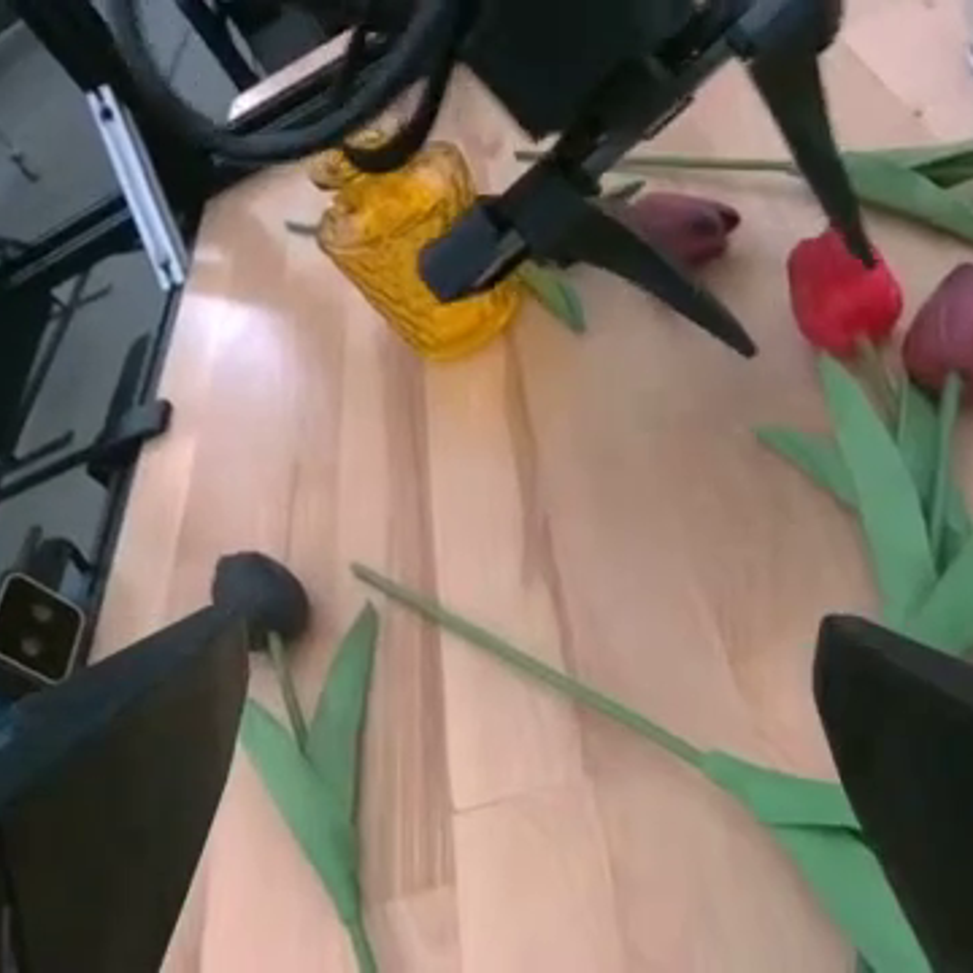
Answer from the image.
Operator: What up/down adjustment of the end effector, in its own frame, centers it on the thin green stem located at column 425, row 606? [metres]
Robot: Move the gripper 0.097 metres down.
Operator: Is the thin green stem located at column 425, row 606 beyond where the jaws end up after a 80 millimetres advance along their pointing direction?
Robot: Yes
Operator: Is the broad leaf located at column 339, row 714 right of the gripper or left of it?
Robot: I'm going with left.
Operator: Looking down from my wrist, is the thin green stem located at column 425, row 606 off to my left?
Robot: Yes
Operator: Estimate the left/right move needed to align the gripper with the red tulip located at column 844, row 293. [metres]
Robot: 0.115 metres to the right.
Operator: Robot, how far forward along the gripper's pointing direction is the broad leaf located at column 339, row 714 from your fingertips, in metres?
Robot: Approx. 0.163 metres.
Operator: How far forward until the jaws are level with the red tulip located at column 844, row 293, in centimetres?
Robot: 19.1 centimetres in the pointing direction.
